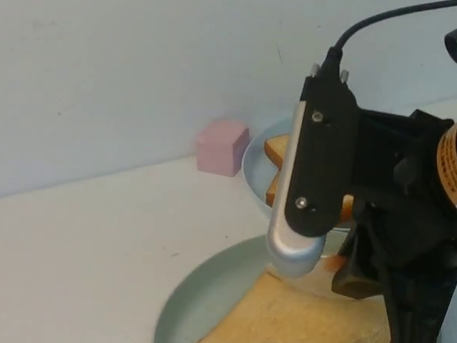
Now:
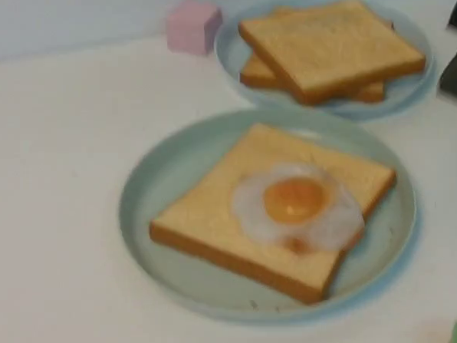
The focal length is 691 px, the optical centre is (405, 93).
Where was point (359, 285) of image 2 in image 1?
out of view
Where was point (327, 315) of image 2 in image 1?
out of view
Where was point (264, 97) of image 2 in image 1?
hidden
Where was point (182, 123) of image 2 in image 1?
[211, 246]
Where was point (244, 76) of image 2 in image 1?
[270, 197]
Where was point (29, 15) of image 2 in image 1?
[67, 146]
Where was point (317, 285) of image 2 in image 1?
out of view
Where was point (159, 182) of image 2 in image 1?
[190, 310]
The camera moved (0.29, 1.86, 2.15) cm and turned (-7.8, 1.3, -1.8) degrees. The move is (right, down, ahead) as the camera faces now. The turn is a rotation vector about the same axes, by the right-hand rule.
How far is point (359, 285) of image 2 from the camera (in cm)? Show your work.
In image 1: out of view, so can't triangulate
Depth by eye ≈ 41.5 cm
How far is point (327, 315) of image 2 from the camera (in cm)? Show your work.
In image 1: out of view, so can't triangulate
Depth by eye ≈ 41.1 cm
